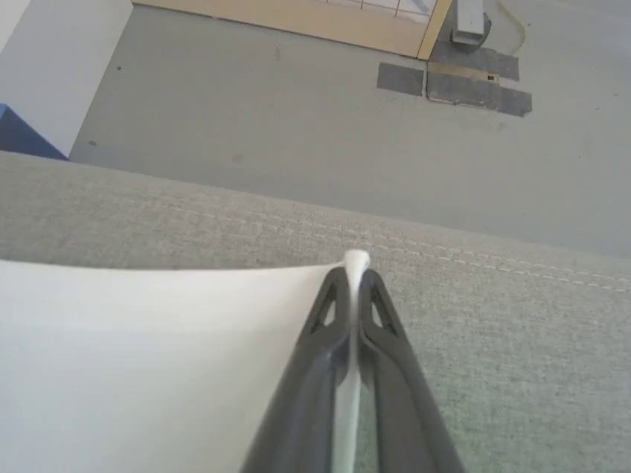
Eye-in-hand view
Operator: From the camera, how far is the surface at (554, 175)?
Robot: 0.524 m.
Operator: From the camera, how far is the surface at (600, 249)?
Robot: 0.487 m.
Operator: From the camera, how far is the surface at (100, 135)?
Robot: 0.530 m.
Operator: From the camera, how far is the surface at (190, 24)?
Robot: 0.594 m.
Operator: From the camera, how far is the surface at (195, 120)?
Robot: 0.540 m.
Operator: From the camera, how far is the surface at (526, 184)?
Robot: 0.518 m.
